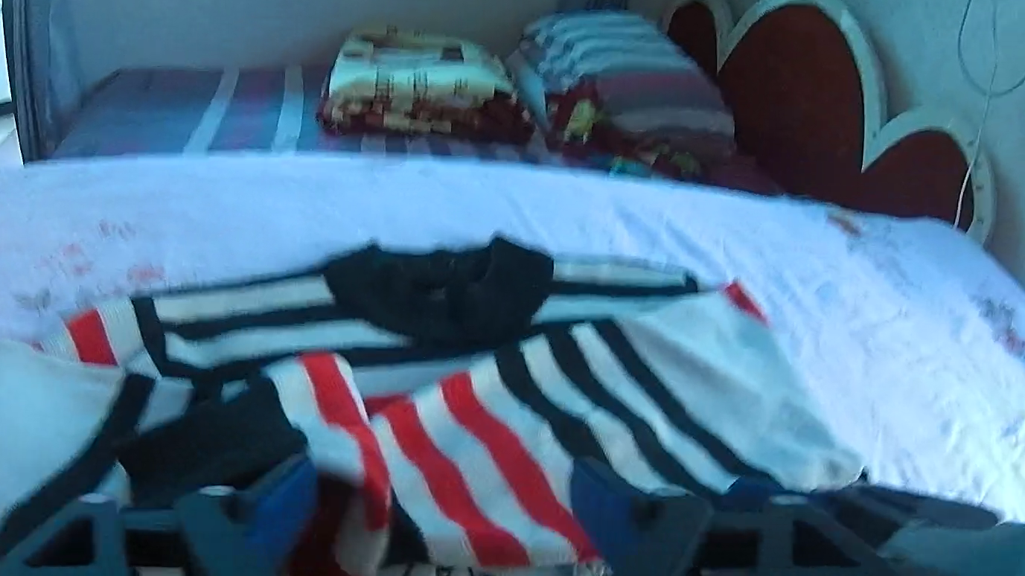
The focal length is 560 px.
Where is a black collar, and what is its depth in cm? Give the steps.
Position in the image: (478, 297)
Edge pixels: (337, 302), (549, 288)
Apparent size = sqrt((549 - 337)^2 + (302 - 288)^2) = 212 px
Actual size ≈ 13.8 cm
Distance from the camera = focal length * actual size / apparent size = 560 * 13.8 / 212 = 36.5 cm
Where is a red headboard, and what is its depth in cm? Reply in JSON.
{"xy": [796, 68], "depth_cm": 123.3}
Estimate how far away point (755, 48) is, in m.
1.366
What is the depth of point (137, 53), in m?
1.454
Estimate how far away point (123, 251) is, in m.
0.347
